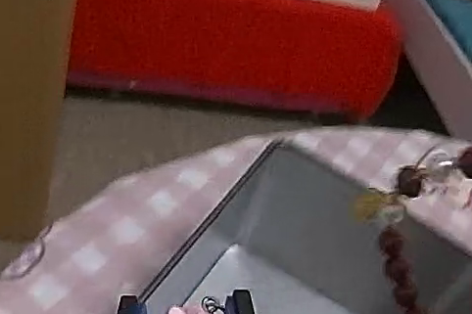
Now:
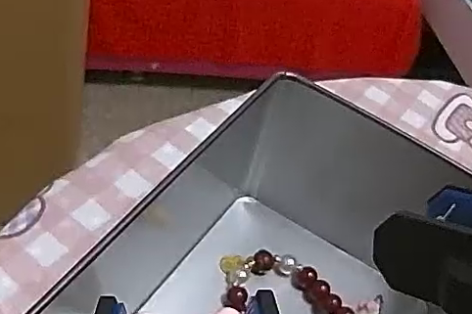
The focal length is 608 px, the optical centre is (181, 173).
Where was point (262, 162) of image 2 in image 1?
[255, 216]
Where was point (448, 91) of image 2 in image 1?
[427, 142]
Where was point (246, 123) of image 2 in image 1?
[245, 187]
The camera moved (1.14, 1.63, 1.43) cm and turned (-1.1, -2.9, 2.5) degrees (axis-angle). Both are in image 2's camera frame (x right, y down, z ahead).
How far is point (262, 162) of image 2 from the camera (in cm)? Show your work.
Match in image 1: (255, 216)
Lens distortion: small
With the camera's turn undone = (255, 216) rotated by (1.1, 2.9, -2.5) degrees = (288, 201)
Disparity in y = 201 - 162 = 39 px
Pixels from centre = 201 - 173 = 28 px
Depth = (focal length · move down - pixels from centre · move ahead) / disparity = (608 · 1.63 - 28 · 1.43) / 39 = (991.04 - 40.04) / 39 = 951 / 39 = 24.4 cm
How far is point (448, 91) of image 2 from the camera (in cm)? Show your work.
Match in image 1: (427, 142)
Lens distortion: too large to triangulate
Depth by eye ≈ 33.7 cm
